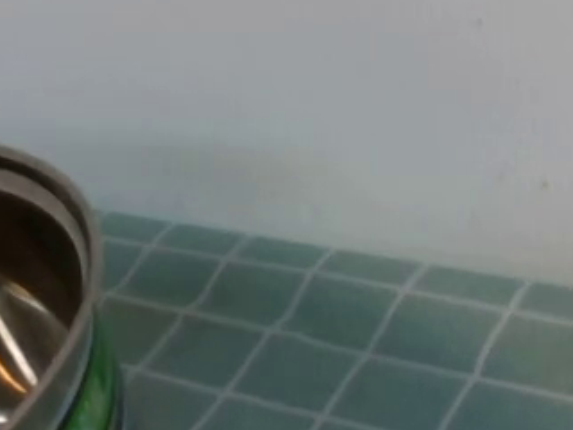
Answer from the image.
The picture puts the point at [237, 158] at a depth of 55.3 cm.
The distance from the camera to the point at [521, 335] is 45.8 cm.
Relative to the camera, the point at [54, 233] sits at a depth of 36.0 cm.
The point at [251, 316] has a depth from the camera of 50.5 cm.
